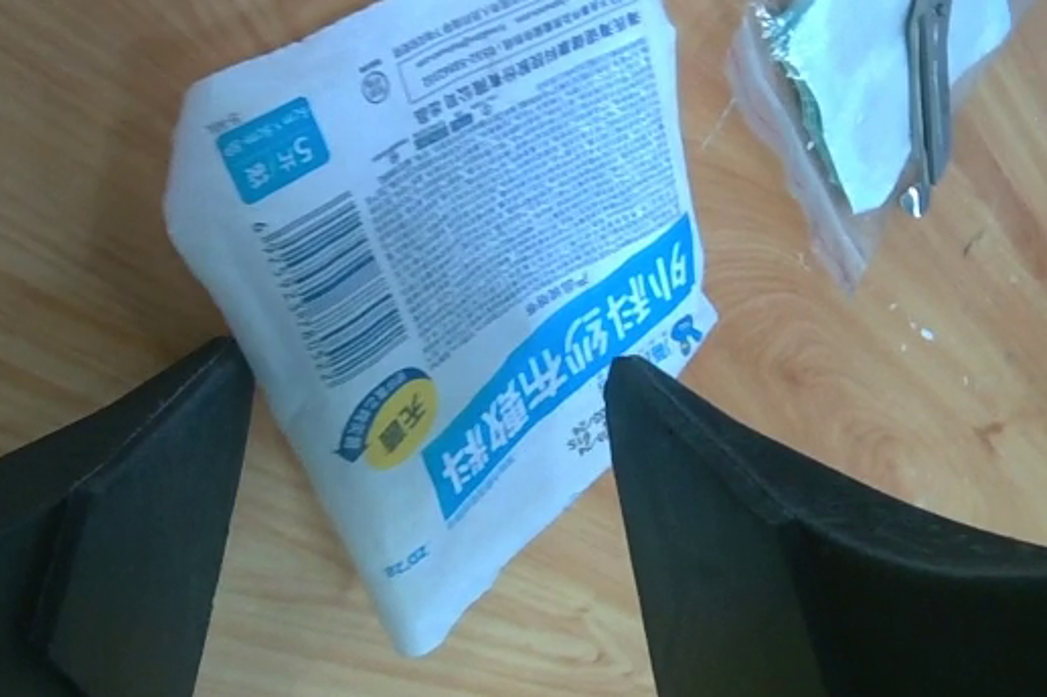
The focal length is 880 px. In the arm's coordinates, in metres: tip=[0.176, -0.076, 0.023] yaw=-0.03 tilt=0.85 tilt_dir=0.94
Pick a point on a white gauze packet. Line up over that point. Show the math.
White gauze packet: pixel (464, 278)
Going straight down, the gripper lands at: (422, 373)
Offset right in the picture ~ 0.009 m
Offset up in the picture ~ 0.015 m
Picture right, in the arm's axes = (cos(yaw), sin(yaw)) = (cos(-0.03), sin(-0.03)) = (1.000, -0.030)
Picture up, in the arm's axes = (-sin(yaw), cos(yaw)) = (0.030, 1.000)
Move = offset right * picture right + offset up * picture up = 0.009 * (1.000, -0.030) + 0.015 * (0.030, 1.000) = (0.009, 0.015) m
Target = tip + move = (0.176, -0.076) + (0.009, 0.015) = (0.185, -0.061) m
Distance to move = sqrt(0.009**2 + 0.015**2) = 0.017 m
Lined up before moving (within 0.02 m)? 0.017 < 0.02, so yes
